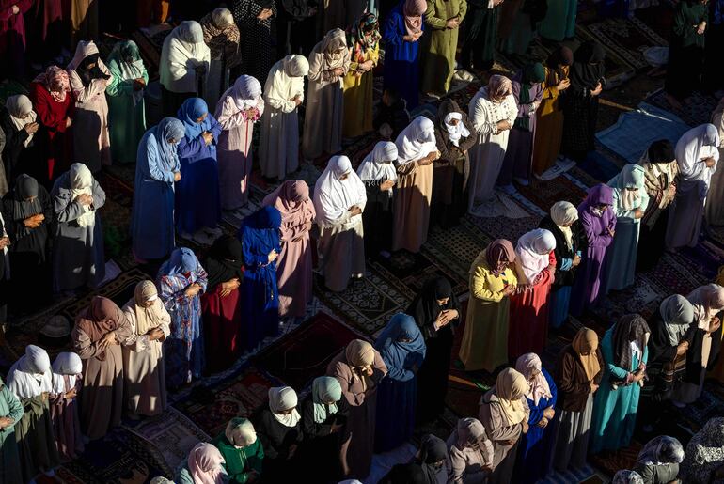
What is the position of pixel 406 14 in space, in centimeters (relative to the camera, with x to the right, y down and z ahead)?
(52, -265, 1912)

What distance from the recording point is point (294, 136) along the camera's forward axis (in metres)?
18.6

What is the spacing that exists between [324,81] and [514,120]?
220 cm

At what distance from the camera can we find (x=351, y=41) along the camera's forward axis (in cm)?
1884

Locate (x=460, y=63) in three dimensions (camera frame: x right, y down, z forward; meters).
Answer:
(1.25, -2.27, 20.84)

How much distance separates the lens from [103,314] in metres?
14.6

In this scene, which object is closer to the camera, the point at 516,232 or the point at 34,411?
the point at 34,411

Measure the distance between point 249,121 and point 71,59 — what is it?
2865 mm

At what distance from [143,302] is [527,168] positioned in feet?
19.7

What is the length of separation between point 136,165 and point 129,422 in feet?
9.31

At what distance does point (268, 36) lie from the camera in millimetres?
19359

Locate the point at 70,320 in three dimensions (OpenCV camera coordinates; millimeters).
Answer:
(-2943, 789, 16609)

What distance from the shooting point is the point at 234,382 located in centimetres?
1623

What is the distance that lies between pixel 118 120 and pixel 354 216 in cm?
320

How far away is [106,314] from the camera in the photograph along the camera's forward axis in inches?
573

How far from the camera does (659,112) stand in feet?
68.5

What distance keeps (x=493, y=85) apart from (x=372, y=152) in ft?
5.69

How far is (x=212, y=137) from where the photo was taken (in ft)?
57.1

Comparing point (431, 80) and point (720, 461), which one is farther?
point (431, 80)

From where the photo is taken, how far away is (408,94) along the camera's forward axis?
65.1 feet

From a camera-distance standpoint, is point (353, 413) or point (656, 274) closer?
point (353, 413)
